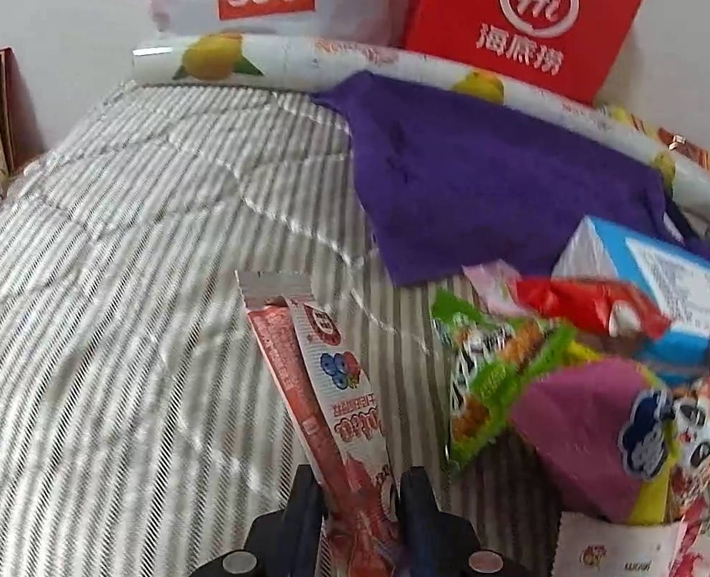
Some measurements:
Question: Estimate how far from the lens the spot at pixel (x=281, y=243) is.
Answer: It's about 243 mm away.

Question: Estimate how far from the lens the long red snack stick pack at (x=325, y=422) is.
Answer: It's about 101 mm away.

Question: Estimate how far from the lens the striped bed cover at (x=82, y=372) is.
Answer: It's about 165 mm away.

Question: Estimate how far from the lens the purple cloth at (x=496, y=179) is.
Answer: It's about 340 mm away.

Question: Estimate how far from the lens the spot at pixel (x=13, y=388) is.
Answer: It's about 150 mm away.

